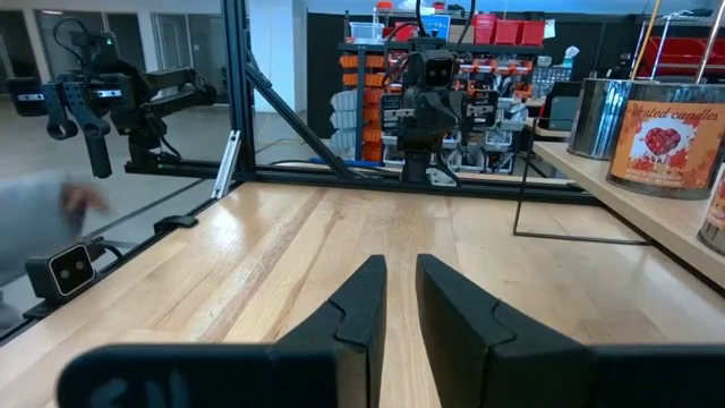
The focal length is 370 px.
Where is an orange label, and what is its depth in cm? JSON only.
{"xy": [671, 134], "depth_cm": 28.9}
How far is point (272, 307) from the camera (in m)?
0.391
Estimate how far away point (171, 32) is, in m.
4.657
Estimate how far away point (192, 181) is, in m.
0.790
